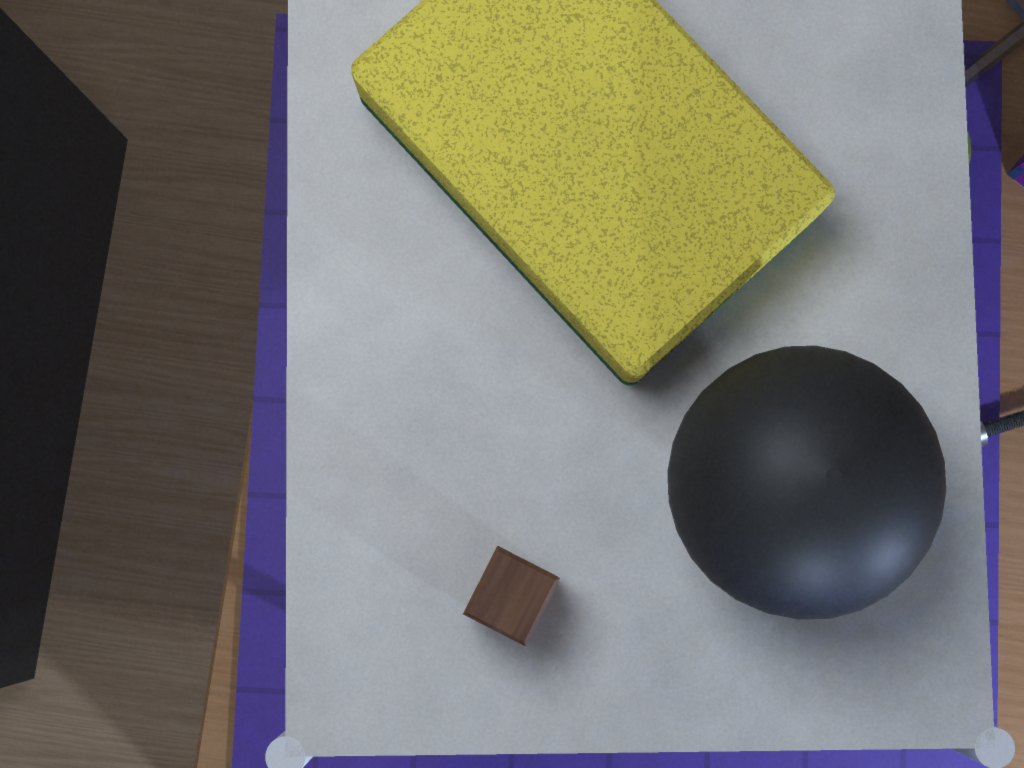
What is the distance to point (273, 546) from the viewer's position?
2.463 ft

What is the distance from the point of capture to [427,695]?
393 mm

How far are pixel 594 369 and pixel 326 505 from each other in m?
0.08

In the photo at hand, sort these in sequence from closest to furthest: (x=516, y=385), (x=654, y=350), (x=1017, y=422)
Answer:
(x=654, y=350), (x=516, y=385), (x=1017, y=422)

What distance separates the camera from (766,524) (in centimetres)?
33.6

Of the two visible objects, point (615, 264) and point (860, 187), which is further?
point (860, 187)

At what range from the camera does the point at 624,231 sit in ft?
1.24

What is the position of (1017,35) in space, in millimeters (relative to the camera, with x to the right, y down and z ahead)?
(260, -180, 770)

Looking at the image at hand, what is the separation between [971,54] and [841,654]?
0.48 m

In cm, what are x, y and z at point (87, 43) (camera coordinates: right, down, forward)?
(-42.9, -34.4, 151.0)

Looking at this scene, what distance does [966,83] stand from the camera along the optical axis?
2.521 feet

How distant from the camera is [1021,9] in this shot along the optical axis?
2.532 feet

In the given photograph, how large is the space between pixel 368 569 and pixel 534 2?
154 mm

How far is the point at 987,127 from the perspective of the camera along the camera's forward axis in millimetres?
773

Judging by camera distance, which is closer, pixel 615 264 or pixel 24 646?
pixel 615 264

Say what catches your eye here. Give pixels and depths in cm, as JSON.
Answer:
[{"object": "ball", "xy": [806, 482], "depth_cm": 33.3}]

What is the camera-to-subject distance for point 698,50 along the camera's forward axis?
0.38 m
